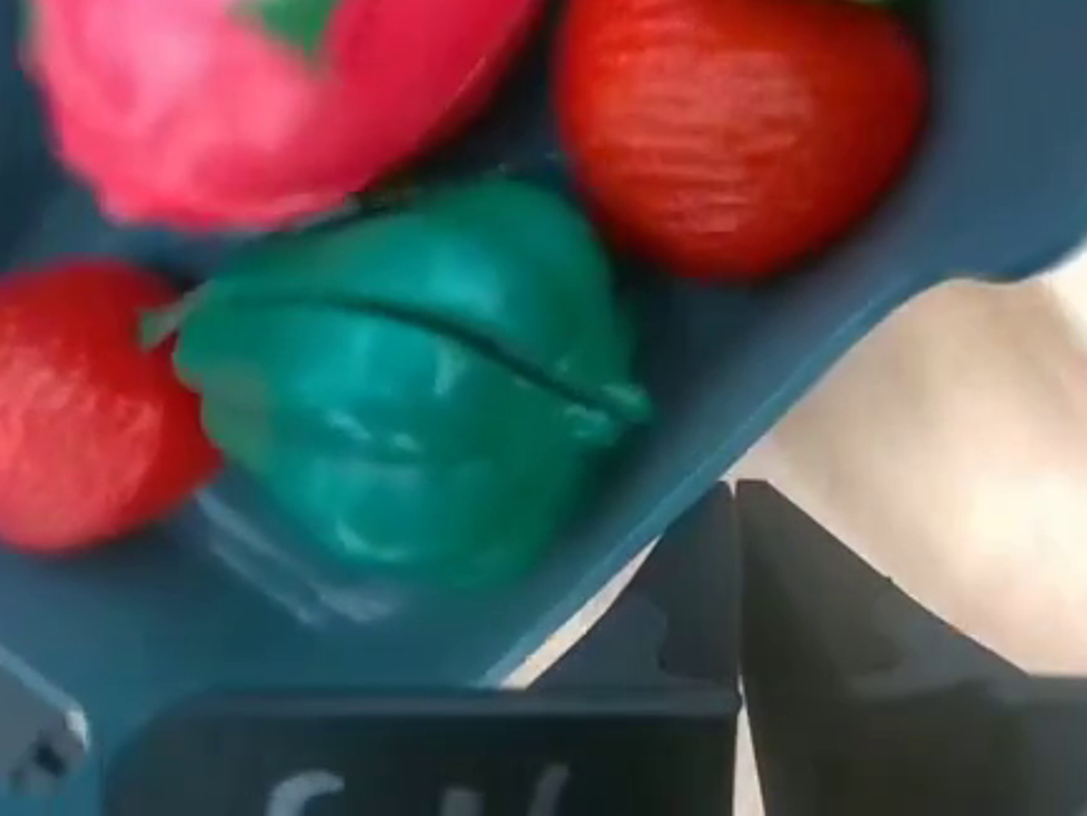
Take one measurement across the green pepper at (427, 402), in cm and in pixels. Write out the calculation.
Actual size ≈ 5.3 cm
Edges: (356, 223), (500, 583)
Size in pixels = √((500 − 356)² + (583 − 223)²) = 388 px
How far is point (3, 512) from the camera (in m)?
0.125
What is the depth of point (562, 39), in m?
0.114
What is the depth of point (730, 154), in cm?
10.1
